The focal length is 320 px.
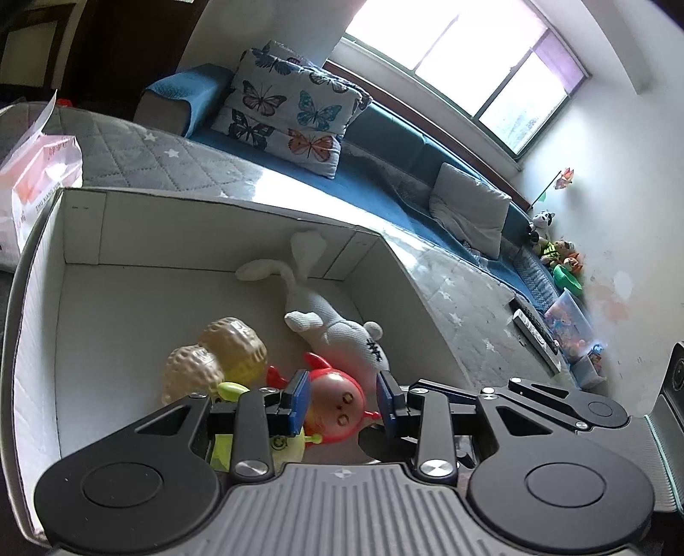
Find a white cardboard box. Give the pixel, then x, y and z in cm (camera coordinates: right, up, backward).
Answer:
(180, 223), at (-11.2, 5.3, -19.2)

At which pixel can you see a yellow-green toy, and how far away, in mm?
(282, 445), 133 mm

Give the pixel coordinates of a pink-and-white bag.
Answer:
(39, 171)

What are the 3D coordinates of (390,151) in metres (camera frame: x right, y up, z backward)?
(0.259, 0.853, -1.657)

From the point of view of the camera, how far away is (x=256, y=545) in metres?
0.039

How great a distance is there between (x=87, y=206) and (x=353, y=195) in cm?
130.5

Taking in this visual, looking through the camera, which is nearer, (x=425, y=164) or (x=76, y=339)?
(x=76, y=339)

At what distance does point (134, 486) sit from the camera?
0.152 feet

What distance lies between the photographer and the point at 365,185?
1.526 metres

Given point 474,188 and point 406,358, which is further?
point 474,188

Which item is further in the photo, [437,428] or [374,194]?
[374,194]

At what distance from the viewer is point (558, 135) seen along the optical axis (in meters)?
2.136

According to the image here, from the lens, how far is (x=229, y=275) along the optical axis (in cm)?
24.9

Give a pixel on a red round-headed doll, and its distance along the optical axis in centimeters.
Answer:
(336, 406), 17.1 centimeters

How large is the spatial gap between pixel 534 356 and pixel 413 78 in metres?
2.260

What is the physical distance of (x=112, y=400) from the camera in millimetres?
138

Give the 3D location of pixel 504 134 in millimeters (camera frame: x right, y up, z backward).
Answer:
(1489, 1553, -2399)

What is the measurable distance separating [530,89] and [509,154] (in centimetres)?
71.8

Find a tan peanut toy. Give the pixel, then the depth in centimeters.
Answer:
[214, 355], 16.1 centimeters

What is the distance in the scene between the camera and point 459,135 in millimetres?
2255

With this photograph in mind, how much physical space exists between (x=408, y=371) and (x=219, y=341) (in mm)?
169

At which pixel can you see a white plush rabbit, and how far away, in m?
(334, 325), 0.218 m

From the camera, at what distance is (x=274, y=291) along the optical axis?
0.265m
